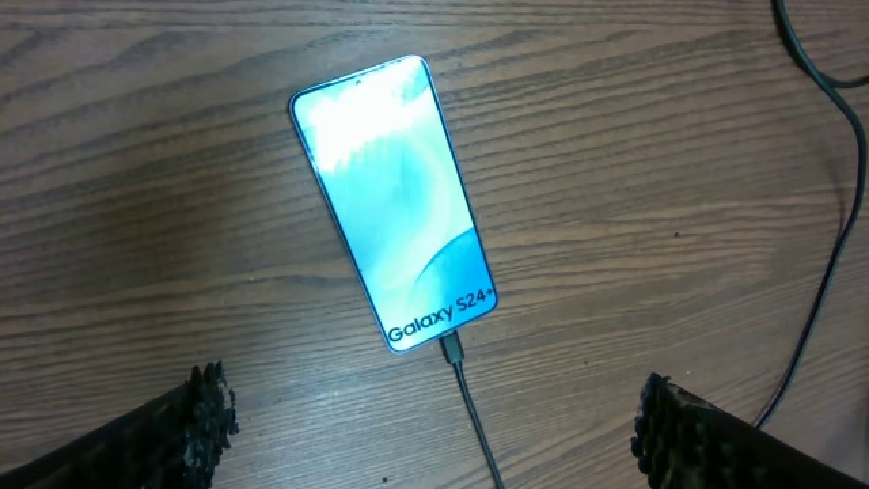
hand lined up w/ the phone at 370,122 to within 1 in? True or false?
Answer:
false
